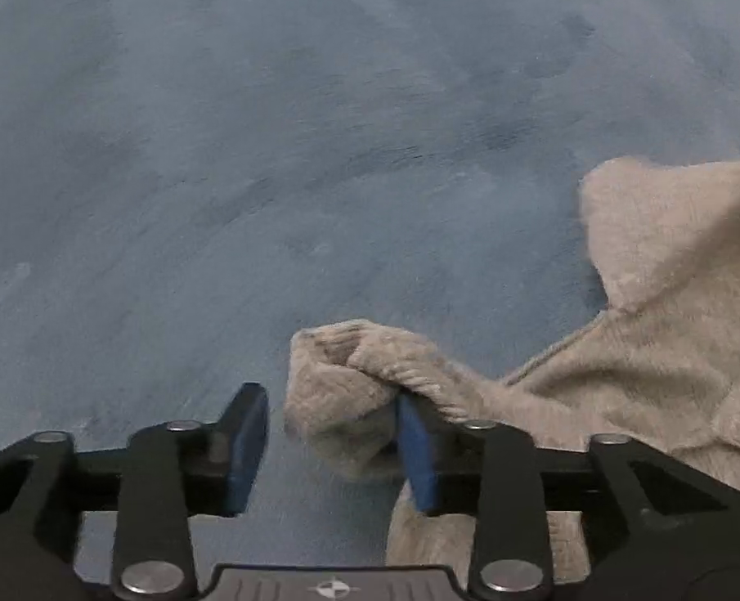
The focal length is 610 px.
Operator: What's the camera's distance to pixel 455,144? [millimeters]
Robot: 243mm.
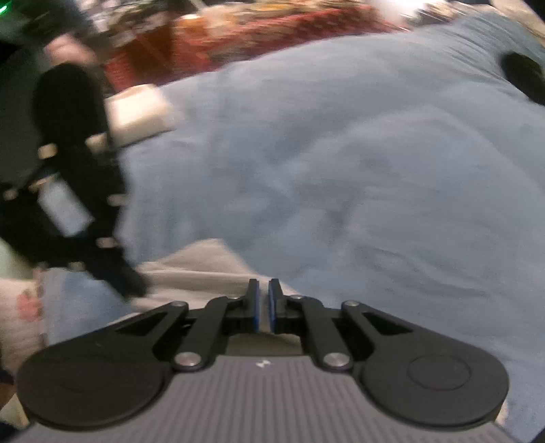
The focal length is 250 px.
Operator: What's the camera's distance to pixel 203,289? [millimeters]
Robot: 164mm.
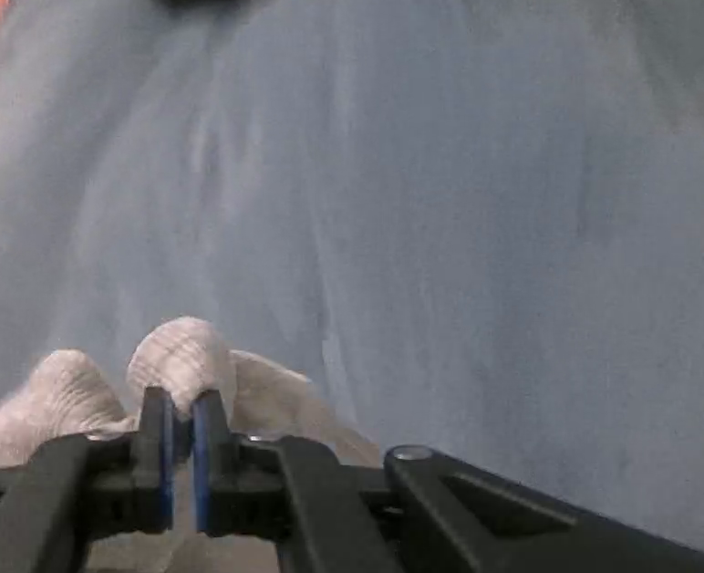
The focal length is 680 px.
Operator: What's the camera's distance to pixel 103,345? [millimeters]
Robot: 574mm.
